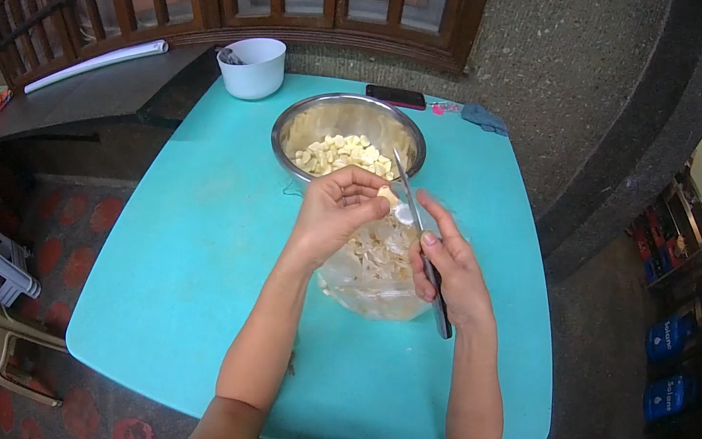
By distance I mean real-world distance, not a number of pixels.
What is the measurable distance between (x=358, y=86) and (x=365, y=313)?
0.641 meters

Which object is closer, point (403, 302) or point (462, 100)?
point (403, 302)

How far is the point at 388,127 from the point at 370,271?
274mm

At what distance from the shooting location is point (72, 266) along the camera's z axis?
1.071 m

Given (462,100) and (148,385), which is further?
(462,100)

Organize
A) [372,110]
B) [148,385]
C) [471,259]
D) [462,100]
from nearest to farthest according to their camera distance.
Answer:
[471,259] → [148,385] → [372,110] → [462,100]

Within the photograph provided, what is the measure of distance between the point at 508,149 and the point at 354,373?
695 millimetres

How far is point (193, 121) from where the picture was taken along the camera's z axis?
65.4 centimetres

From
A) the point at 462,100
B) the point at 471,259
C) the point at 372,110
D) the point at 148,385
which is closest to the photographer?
the point at 471,259

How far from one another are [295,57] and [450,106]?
479 millimetres

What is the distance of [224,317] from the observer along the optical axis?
1.338ft

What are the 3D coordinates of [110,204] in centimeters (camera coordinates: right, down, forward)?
(-139.0, -12.2, 131.2)

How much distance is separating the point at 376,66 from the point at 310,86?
0.683ft

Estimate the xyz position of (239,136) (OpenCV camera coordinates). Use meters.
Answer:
(-0.253, -0.197, 0.638)

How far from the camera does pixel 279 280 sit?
0.282 meters

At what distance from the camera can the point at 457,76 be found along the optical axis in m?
0.766

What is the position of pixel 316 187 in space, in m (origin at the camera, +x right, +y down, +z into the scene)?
(-0.034, -0.032, 0.295)

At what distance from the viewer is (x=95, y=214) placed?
1.231 m

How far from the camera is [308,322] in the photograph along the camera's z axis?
426 millimetres

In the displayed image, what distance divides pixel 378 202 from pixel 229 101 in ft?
2.057

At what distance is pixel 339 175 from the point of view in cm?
30.2

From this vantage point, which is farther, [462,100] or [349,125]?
[462,100]

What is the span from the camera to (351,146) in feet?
2.062
